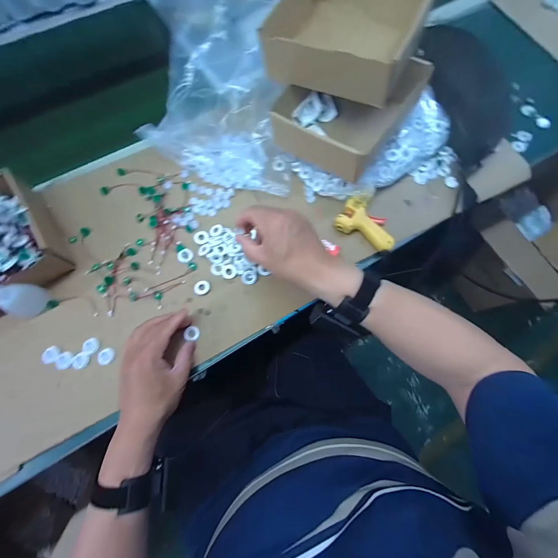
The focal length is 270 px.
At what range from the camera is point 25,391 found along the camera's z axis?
1.744 ft

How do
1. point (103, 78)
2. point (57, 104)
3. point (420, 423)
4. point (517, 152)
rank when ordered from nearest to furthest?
point (517, 152) → point (57, 104) → point (103, 78) → point (420, 423)

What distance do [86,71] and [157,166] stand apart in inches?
19.46

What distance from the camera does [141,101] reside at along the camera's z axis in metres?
0.901

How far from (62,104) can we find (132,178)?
1.479 ft

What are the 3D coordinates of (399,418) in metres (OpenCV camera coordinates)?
(0.470, 0.544, 1.068)

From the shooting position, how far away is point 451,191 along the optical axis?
19.85 inches

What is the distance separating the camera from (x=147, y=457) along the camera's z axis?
34.2cm

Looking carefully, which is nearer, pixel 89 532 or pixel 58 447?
pixel 89 532

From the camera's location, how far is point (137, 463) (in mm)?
331

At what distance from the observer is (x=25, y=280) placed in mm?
390

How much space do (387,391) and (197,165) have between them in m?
1.063

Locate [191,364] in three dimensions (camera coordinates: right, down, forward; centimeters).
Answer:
(-13.2, 12.8, 41.4)

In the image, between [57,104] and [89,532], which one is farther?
[57,104]

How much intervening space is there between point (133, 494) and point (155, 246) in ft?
1.136

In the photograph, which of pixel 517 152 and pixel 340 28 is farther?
pixel 517 152

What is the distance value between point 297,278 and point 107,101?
0.901 metres

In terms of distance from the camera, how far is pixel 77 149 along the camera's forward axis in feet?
2.635

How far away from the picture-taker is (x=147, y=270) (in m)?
0.455

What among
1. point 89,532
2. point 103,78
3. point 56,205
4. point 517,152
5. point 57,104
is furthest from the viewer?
point 103,78

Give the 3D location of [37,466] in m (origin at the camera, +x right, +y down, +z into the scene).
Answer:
(-0.328, 0.254, 0.373)

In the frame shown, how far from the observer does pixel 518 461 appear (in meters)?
0.232

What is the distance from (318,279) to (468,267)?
1022 millimetres
